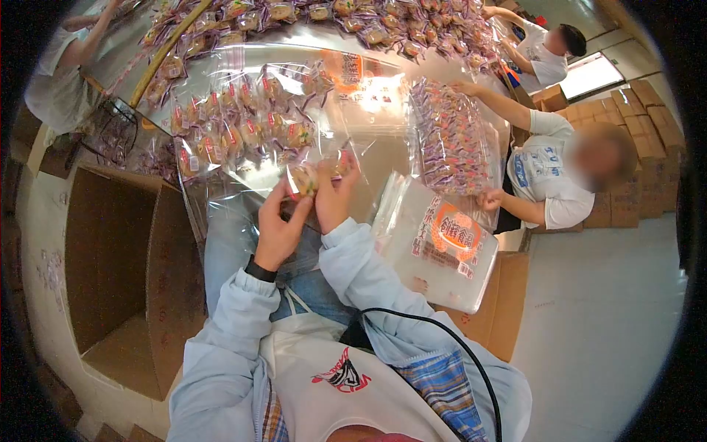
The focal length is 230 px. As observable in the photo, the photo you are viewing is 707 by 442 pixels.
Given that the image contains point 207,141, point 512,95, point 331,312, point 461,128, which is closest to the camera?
point 207,141

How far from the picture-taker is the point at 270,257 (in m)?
0.330

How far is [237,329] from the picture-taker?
11.38 inches

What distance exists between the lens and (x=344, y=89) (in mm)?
487

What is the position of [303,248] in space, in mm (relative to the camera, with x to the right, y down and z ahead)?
(-107, 69, 525)

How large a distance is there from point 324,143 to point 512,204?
597 mm

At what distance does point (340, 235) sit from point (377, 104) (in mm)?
359

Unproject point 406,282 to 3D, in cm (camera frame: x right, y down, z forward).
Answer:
(13.1, 14.4, 49.1)

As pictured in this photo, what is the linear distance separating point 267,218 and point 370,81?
44.1 centimetres

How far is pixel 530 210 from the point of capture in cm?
58.4

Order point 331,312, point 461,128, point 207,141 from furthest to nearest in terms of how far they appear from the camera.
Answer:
point 461,128
point 331,312
point 207,141

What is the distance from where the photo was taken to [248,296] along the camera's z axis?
0.972ft

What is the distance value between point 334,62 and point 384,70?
0.142 metres

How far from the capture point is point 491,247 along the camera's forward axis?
1.926 feet

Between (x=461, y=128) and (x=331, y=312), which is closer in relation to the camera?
(x=331, y=312)

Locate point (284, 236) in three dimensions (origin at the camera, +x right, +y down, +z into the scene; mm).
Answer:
(-96, 26, 330)

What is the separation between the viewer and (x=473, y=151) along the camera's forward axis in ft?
1.781

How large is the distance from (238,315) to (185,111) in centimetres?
36.7

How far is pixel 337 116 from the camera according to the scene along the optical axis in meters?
0.474

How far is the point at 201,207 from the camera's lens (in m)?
0.329

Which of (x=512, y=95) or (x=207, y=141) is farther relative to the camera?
(x=512, y=95)

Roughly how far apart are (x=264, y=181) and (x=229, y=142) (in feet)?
0.362
